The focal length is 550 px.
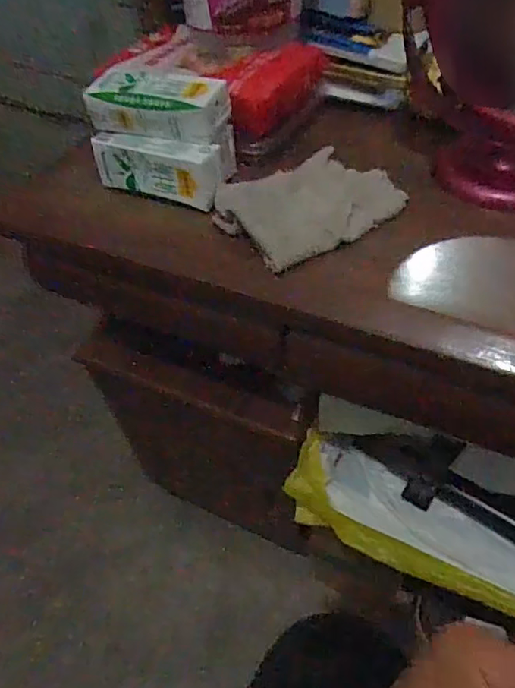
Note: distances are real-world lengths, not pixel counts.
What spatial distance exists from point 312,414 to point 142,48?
0.44 m

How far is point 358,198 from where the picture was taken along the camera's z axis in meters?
0.46

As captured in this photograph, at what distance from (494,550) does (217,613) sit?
48.2cm

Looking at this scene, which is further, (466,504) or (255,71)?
(466,504)

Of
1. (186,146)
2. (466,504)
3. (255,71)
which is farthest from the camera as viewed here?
(466,504)

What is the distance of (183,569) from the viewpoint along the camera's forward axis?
88.2 centimetres

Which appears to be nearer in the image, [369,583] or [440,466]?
[440,466]

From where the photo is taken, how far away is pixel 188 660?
86.1 centimetres

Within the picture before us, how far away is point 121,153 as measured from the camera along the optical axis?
49.3cm

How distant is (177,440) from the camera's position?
2.889 ft

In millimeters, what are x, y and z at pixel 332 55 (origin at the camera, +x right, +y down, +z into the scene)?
(81, -309, 588)

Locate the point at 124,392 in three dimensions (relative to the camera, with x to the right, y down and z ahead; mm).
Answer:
(-201, 74, 826)

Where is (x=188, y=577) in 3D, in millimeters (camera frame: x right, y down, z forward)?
(-111, 376, 885)

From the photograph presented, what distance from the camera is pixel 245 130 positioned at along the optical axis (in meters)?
0.52

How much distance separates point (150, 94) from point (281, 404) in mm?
348

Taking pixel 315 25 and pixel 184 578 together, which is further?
pixel 184 578

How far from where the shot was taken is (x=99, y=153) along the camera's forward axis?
0.51m

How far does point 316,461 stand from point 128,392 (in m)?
0.34

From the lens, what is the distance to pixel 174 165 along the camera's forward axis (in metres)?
0.48

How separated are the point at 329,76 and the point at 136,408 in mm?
529

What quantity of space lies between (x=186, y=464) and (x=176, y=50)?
0.59 meters

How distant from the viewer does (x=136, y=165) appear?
493mm

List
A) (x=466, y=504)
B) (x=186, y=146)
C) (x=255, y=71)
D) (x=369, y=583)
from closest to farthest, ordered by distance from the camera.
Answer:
(x=186, y=146), (x=255, y=71), (x=466, y=504), (x=369, y=583)
